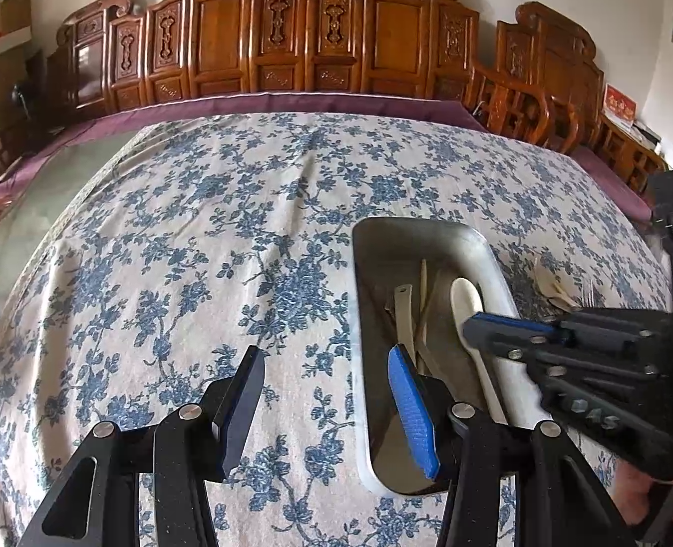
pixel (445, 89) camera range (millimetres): 1053
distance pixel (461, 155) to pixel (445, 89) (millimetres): 828
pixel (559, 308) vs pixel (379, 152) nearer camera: pixel (559, 308)
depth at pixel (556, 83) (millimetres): 966
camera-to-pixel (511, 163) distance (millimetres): 499
